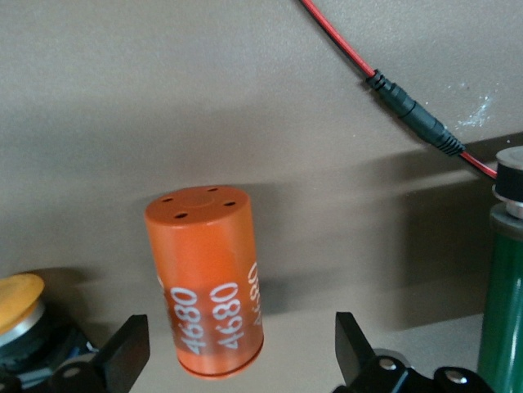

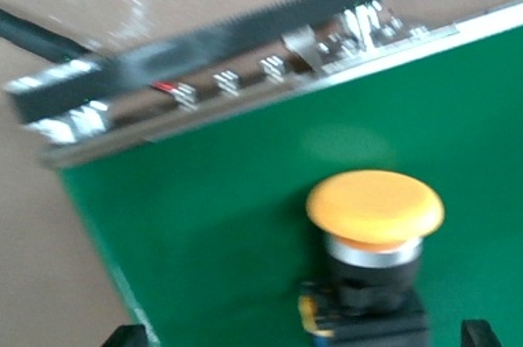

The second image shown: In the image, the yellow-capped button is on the right.
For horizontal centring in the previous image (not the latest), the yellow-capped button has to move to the right.
